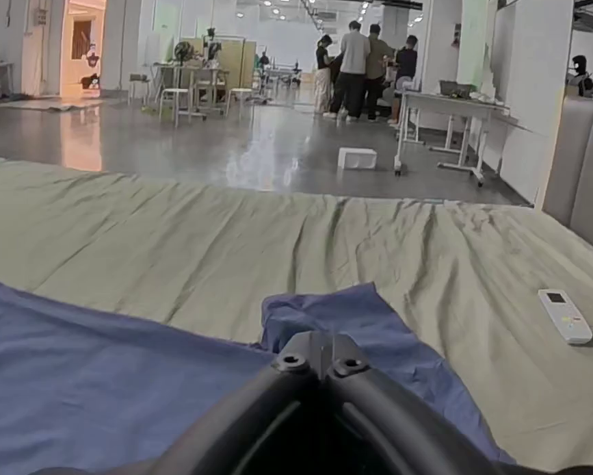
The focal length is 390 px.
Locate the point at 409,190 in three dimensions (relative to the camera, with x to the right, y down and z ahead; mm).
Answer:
(880, -353, 2924)

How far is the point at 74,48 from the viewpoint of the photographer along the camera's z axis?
634.5 cm

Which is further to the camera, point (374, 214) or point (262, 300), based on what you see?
point (374, 214)

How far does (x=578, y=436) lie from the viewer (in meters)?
0.31

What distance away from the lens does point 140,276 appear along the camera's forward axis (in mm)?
579

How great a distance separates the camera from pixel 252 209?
88.6 cm

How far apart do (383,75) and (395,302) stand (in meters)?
6.36

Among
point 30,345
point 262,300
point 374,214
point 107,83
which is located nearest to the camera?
point 30,345

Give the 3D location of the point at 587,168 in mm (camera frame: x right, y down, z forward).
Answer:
(725, -146, 775)

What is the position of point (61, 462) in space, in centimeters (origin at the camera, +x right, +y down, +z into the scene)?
(-20.7, 20.7, 27.2)

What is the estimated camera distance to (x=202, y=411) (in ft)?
1.19

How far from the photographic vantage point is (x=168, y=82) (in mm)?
5825

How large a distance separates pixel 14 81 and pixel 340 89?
6.21 meters

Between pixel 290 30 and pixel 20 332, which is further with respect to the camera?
pixel 290 30

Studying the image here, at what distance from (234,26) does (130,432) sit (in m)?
7.74

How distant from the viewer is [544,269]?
66.6cm

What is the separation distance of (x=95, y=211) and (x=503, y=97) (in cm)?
364.0

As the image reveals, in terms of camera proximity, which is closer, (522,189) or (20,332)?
(20,332)

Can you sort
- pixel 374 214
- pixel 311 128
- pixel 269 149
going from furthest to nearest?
pixel 311 128 → pixel 269 149 → pixel 374 214

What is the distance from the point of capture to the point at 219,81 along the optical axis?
20.528 ft

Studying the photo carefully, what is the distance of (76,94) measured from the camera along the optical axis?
633.9cm

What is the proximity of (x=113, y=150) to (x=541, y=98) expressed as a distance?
3.89 metres

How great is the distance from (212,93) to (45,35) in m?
4.00
